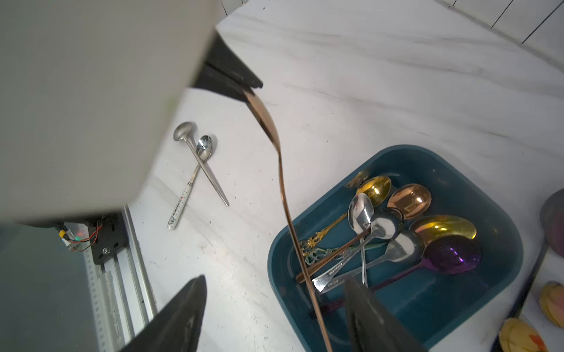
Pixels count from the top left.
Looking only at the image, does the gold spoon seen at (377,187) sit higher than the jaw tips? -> Yes.
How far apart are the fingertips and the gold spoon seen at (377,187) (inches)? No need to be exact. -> My estimate: 9 in.
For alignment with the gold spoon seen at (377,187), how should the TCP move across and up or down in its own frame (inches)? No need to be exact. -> To line the gripper up with the gold spoon seen at (377,187) in its own frame, it should move 6 in to the right and 2 in down.
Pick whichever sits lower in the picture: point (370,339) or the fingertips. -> Point (370,339) is lower in the picture.
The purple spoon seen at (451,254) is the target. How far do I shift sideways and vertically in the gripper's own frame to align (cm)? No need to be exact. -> The gripper should go 20 cm to the right and 9 cm down.
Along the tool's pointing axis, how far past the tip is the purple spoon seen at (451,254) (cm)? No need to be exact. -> 10 cm more.
